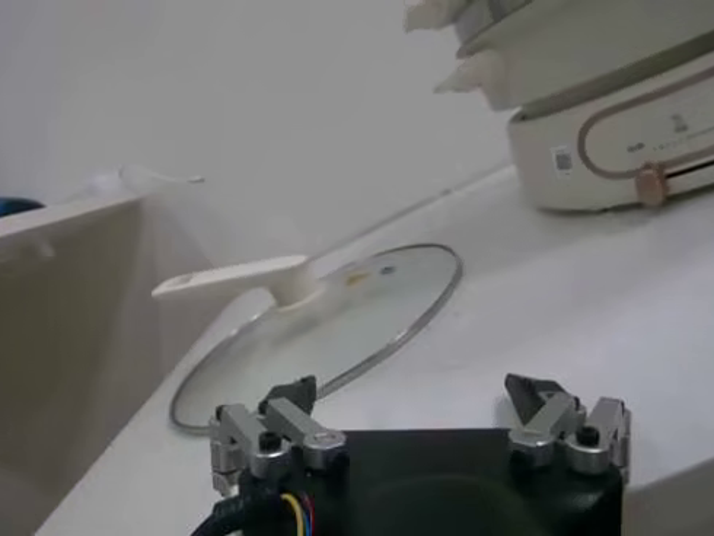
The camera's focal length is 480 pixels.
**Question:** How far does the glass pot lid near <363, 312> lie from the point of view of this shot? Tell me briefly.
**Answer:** 0.416 meters or so.

